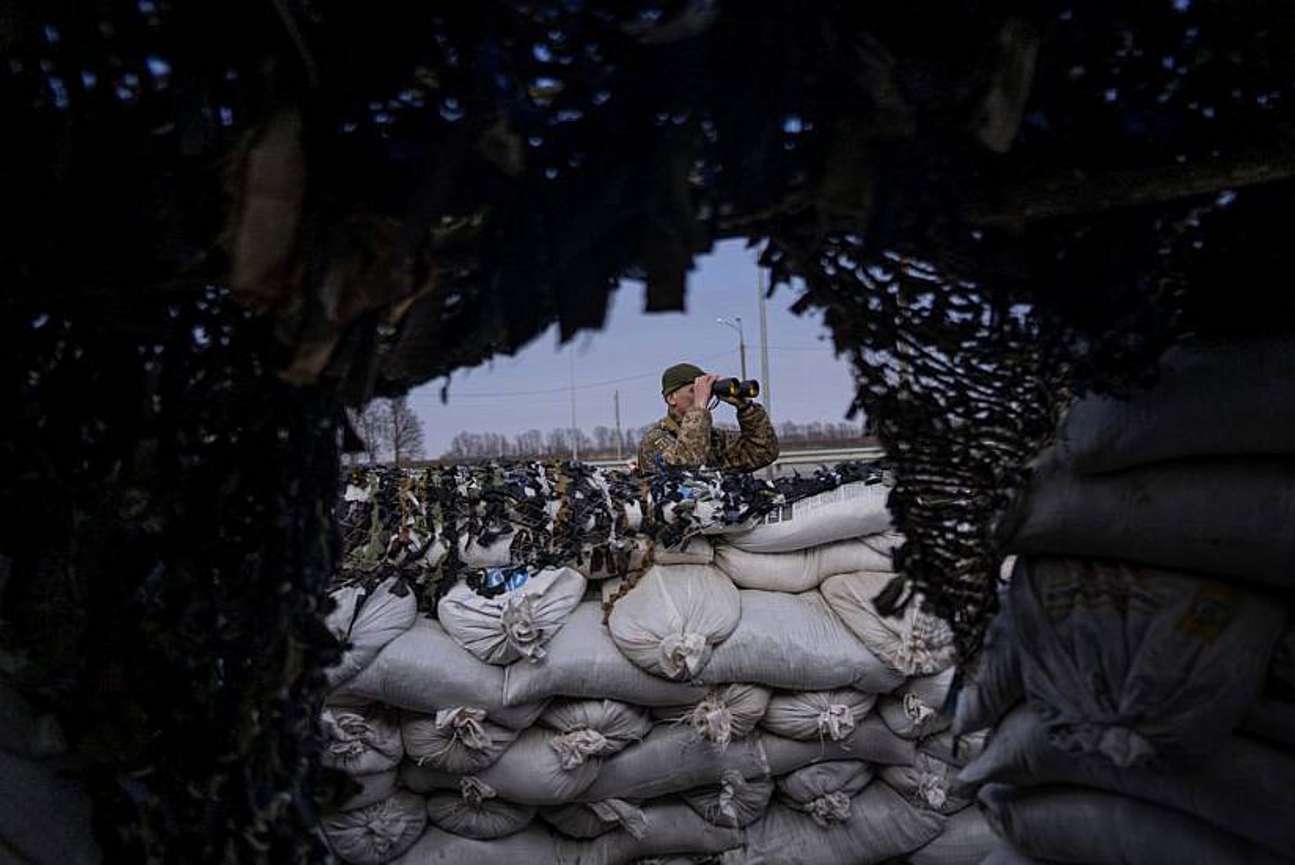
Tell me how far it is between the white sandbag @ [1138, 656] and the point at [675, 741]. No need to be exact. Answer in a sentence.
The segment joining the white sandbag @ [1138, 656] and the point at [675, 741] has a length of 8 ft.

Tell me how far it is between the plastic sack @ [511, 615] and the point at [252, 609]. No need to be exact. Answer in a sentence.
The segment joining the plastic sack @ [511, 615] and the point at [252, 609] has a length of 7 ft.

Tell me how far it is between the point at [1239, 677] and the point at [659, 186]. No need to be exact. Answer in a sentence.
The segment joining the point at [1239, 677] and the point at [659, 186] has a length of 5 ft.

Estimate depth: the white sandbag @ [1138, 656]. No need to be exact. Answer in a sentence.
The depth of the white sandbag @ [1138, 656] is 7 ft.

Work out which of the point at [675, 741] and the point at [252, 609] is closer to the camera. Answer in a sentence.
Of the point at [675, 741] and the point at [252, 609], the shallower in depth is the point at [252, 609].

The point at [659, 186] further away than the plastic sack @ [511, 615]? (Y/N)
N.

Depth reading at the point at [1239, 677]? No need to be exact. Answer in a sentence.
The camera sees the point at [1239, 677] at a depth of 7 ft.

